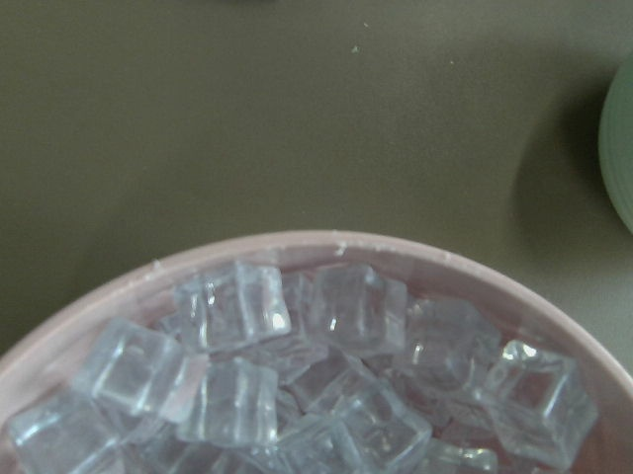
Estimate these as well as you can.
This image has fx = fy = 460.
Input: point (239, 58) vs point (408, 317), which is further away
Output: Point (239, 58).
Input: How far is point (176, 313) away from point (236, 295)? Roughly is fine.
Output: 2cm.
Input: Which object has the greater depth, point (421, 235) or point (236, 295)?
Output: Point (421, 235).
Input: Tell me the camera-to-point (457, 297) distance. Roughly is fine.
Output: 13cm.
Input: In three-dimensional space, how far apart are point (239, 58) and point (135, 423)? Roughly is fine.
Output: 16cm.
